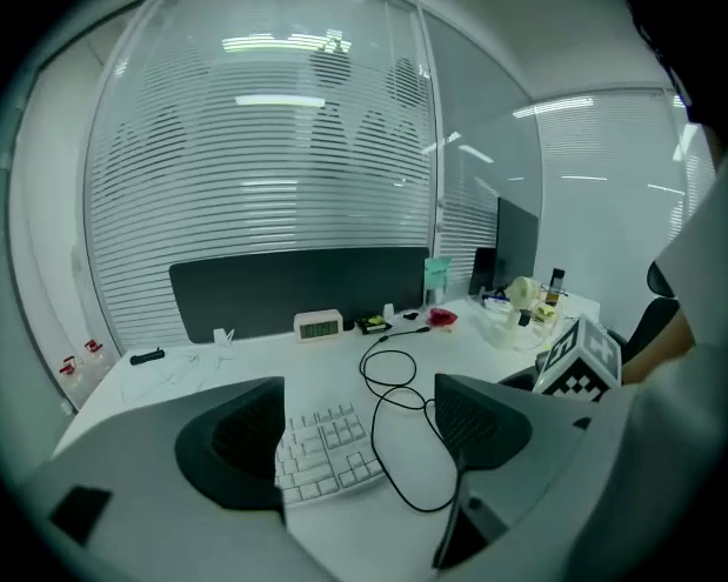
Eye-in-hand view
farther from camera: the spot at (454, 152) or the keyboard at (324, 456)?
The spot at (454, 152) lies farther out.
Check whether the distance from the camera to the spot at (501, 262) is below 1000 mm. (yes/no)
yes
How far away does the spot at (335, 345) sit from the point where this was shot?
Estimated at 504 mm.
